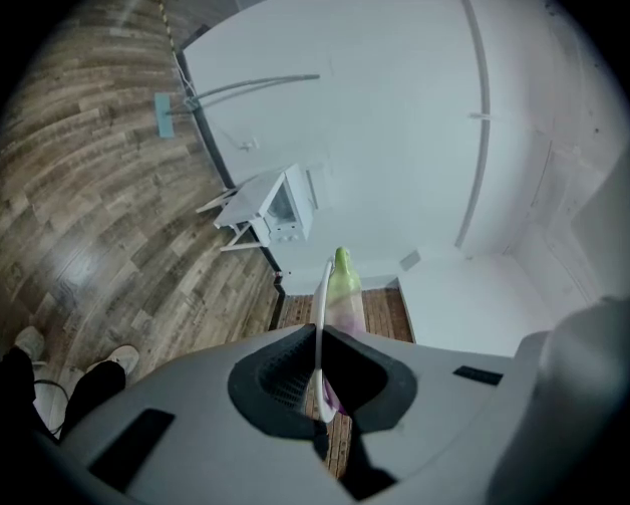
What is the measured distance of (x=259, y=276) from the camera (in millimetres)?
1478

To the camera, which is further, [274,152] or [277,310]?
[277,310]

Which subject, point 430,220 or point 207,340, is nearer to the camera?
point 207,340

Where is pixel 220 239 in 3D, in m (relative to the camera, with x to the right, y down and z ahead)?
(-0.721, -0.099, 1.041)

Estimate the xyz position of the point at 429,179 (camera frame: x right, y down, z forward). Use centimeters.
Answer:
(85.6, -54.7, 90.5)

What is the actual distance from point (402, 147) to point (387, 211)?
19.45 inches

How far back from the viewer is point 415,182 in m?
0.94

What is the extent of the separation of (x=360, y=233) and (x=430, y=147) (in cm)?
86.7

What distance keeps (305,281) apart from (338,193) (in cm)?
97.6

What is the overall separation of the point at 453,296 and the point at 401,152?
1.32m

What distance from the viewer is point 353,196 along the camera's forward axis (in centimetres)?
108.5

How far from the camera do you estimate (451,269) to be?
4.167 ft

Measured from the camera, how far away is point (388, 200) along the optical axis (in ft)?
3.51

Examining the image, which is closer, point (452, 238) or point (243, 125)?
point (243, 125)

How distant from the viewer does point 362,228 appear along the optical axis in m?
1.26

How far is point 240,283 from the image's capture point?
1.21 meters

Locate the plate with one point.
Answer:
(322,307)

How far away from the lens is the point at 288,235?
0.94m

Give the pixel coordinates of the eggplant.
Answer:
[345, 286]
